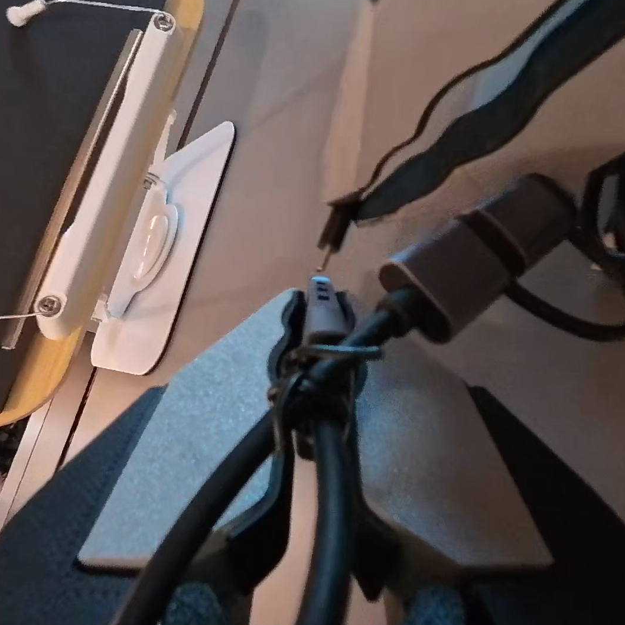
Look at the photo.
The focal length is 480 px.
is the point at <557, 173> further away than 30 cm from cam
nope

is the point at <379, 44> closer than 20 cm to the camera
yep

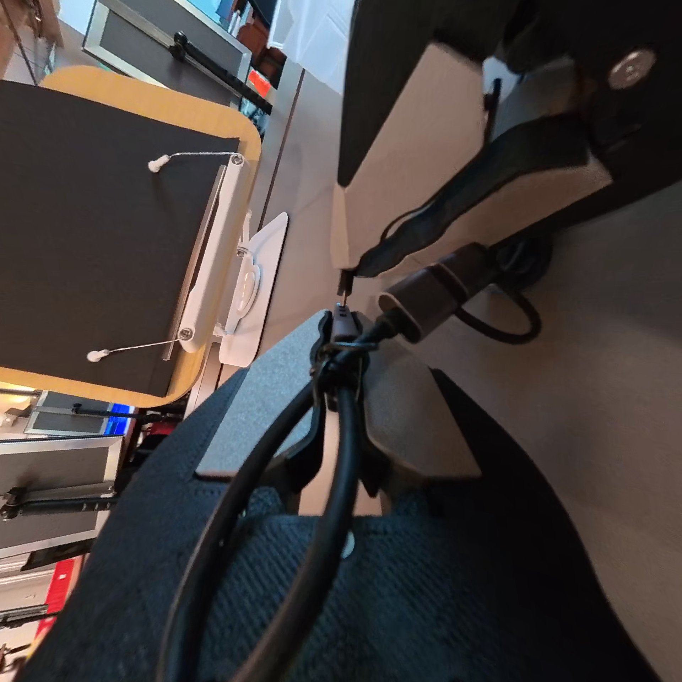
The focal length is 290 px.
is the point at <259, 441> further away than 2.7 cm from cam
yep

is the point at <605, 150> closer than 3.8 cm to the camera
nope

